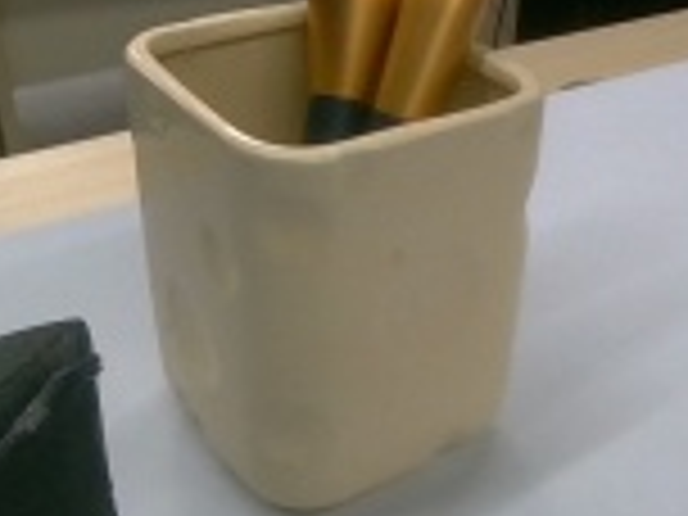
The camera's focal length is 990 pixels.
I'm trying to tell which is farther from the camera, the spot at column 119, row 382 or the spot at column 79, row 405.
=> the spot at column 119, row 382
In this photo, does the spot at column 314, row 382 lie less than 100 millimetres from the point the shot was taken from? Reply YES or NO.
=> NO
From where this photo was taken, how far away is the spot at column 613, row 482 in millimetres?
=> 271 millimetres
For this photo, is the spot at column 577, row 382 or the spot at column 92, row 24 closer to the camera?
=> the spot at column 577, row 382
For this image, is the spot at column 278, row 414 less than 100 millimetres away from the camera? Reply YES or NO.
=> NO
